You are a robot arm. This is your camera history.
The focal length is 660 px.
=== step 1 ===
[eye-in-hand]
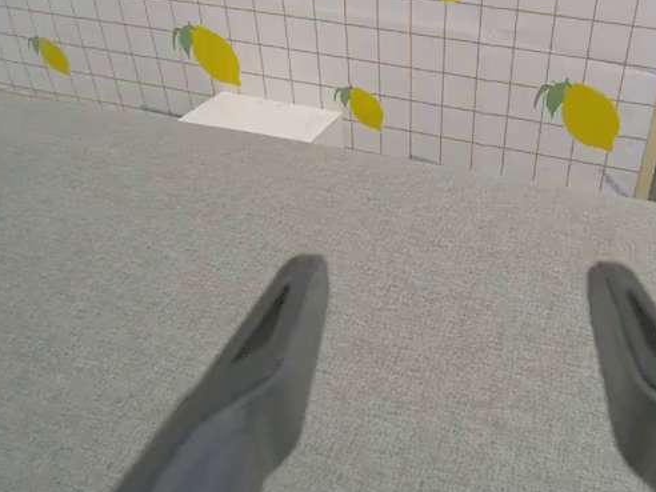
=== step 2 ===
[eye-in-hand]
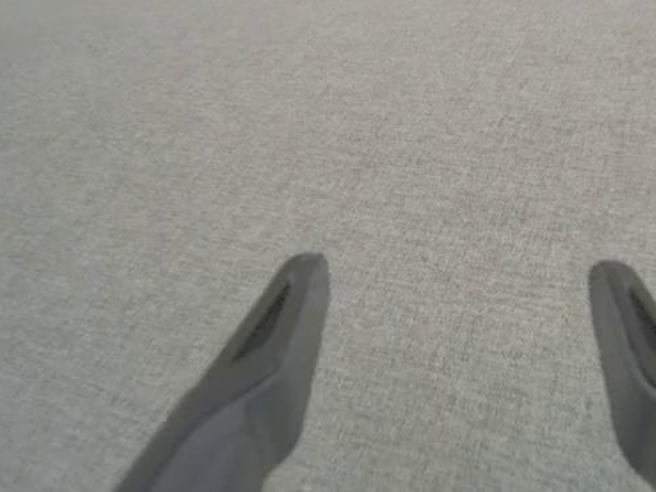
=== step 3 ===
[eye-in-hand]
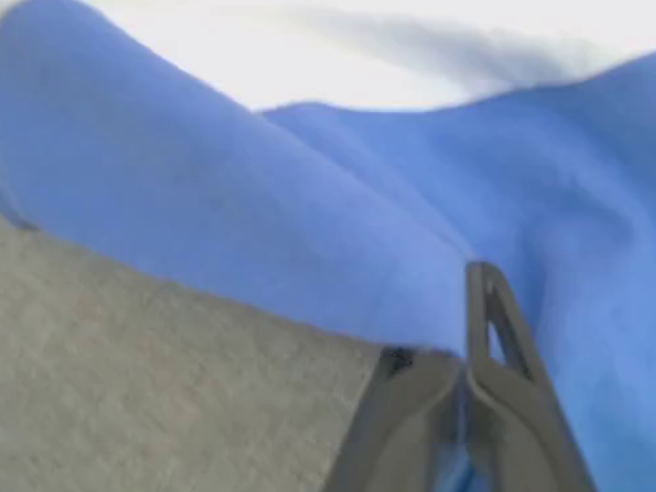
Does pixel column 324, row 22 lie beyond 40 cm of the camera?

Nope.

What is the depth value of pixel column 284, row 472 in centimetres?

14.0 cm.

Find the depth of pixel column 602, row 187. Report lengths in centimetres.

14.1 cm.

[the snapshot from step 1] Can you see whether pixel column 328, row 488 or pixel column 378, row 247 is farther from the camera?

Pixel column 378, row 247.

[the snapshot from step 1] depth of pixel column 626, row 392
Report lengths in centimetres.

8.0 cm.

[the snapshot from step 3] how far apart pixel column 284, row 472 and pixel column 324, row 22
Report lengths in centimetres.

10.5 cm.

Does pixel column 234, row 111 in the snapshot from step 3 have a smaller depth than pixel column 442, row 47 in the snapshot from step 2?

Yep.

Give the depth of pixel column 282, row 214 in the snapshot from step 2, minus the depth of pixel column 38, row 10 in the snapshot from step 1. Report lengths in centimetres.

-96.9 cm.

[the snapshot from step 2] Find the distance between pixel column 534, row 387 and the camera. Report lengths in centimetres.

14.7 cm.

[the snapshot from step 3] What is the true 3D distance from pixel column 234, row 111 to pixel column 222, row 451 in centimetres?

7.2 cm.

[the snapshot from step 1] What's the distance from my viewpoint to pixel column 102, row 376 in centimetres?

30.0 cm.

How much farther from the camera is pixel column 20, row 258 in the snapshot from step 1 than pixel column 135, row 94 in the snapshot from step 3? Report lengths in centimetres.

22.0 cm.

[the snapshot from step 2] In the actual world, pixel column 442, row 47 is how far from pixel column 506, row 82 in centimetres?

4.3 cm.

